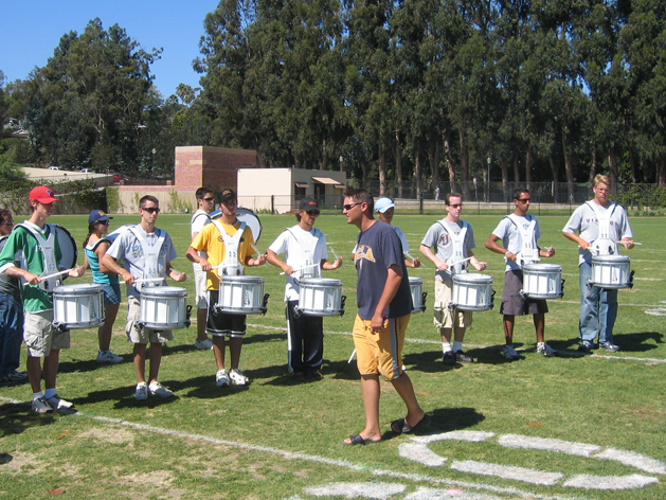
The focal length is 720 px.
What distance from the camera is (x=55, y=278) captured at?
6.77m

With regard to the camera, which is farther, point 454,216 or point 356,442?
point 454,216

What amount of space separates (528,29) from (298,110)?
22.7 metres

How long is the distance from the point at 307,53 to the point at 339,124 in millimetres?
7577

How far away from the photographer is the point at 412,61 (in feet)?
210

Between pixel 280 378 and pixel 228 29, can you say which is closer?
pixel 280 378

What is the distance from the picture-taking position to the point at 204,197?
31.8 ft

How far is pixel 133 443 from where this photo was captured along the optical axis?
19.8ft

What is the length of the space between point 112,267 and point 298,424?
237cm

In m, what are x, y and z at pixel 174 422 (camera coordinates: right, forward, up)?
(-1.43, 6.57, -1.54)

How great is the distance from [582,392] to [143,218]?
4826 mm

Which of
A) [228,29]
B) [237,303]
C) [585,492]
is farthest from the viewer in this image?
[228,29]

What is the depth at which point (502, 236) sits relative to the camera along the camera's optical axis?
907 centimetres

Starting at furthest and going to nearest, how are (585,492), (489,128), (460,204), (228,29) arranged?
(228,29) → (489,128) → (460,204) → (585,492)

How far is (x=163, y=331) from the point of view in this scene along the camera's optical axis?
6924 mm

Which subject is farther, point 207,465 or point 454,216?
point 454,216

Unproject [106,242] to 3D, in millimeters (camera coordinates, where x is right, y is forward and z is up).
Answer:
(-2407, 7727, 86)

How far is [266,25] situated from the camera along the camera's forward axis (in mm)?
73099

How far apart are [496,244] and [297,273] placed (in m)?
2.73

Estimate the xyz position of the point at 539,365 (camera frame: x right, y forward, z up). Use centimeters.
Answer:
(243, 854, -136)

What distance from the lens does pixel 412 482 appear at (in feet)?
17.0

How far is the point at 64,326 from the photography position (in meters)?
6.43

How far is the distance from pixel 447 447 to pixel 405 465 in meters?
0.52
